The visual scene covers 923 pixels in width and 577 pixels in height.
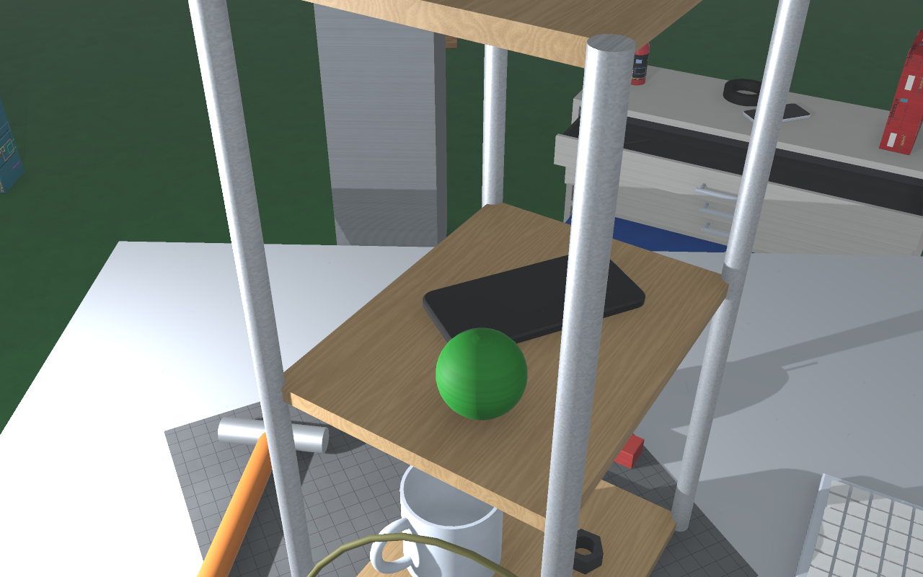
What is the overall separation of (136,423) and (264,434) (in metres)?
0.155

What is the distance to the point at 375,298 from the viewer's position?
0.667m

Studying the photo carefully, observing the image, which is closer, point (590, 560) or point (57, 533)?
point (590, 560)

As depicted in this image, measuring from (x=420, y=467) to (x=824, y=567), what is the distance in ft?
1.485

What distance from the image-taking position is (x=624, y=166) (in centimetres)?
205.1

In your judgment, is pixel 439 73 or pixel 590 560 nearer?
pixel 590 560

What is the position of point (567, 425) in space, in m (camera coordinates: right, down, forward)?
(0.052, 0.067, 0.441)

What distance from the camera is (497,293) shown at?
0.658m

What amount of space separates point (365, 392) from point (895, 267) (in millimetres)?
897

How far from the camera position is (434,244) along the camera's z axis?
6.955 ft

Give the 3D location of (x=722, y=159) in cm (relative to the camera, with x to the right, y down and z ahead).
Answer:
(62.3, -30.7, 214.9)

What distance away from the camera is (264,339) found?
1.836 feet

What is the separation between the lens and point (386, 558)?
2.666ft

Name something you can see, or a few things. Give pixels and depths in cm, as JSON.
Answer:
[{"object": "phone", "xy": [521, 301], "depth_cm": 65.1}, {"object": "nut", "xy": [590, 559], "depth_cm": 79.2}]

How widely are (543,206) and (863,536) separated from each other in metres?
1.970

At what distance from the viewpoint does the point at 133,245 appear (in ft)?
4.082

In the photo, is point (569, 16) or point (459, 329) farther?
point (459, 329)

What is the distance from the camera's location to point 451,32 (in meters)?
0.372
